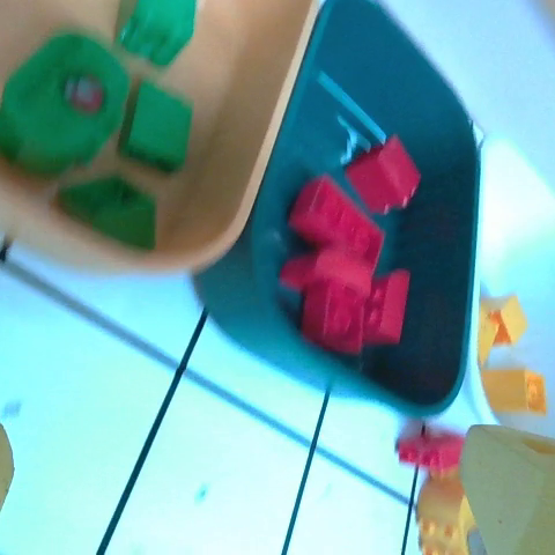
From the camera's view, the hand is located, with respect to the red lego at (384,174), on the left.
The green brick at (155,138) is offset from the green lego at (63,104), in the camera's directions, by 31 mm to the right, 0 mm down and 44 mm forward.
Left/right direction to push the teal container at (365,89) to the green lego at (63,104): left.
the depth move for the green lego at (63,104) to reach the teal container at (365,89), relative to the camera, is farther
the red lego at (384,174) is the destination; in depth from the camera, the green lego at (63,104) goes farther
